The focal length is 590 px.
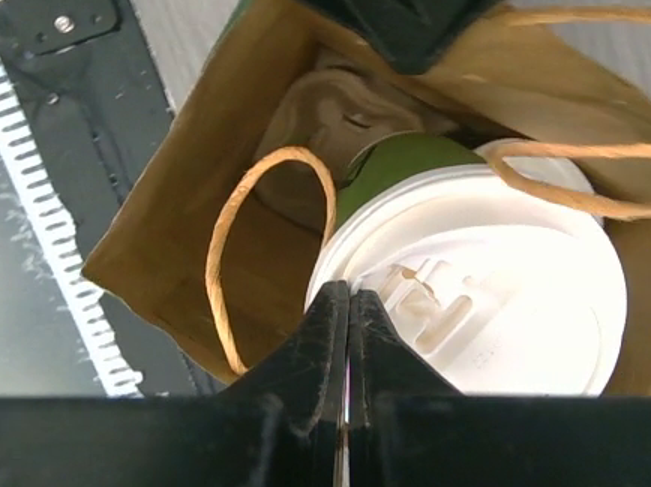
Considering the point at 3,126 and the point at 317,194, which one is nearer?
the point at 317,194

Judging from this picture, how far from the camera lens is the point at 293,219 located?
0.405 meters

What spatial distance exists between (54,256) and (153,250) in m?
0.240

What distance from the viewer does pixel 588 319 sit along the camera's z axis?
15.0 cm

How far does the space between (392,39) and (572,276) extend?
8.6cm

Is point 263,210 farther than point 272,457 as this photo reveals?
Yes

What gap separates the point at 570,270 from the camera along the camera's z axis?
14.6cm

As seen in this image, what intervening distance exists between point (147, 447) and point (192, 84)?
1.381 ft

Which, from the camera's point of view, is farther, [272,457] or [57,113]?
[57,113]

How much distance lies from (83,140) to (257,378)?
39.7cm

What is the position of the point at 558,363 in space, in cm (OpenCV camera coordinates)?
(6.3, 3.2, 15.4)

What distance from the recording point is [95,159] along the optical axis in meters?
0.437

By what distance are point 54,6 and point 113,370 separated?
0.894 feet

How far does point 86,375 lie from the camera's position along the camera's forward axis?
0.473 meters

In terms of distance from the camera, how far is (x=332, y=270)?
0.490 feet

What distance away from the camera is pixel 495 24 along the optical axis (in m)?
0.169

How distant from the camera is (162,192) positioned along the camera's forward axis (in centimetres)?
24.6

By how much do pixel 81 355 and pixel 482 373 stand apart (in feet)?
1.291

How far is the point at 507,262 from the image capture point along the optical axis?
0.478 feet

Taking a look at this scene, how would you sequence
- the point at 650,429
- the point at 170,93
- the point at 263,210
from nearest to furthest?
the point at 650,429 → the point at 263,210 → the point at 170,93

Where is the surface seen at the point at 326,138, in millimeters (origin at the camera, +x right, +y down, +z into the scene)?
(1, -70, 390)

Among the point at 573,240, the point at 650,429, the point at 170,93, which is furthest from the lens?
the point at 170,93

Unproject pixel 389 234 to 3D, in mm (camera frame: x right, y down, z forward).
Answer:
(16, -2, 147)
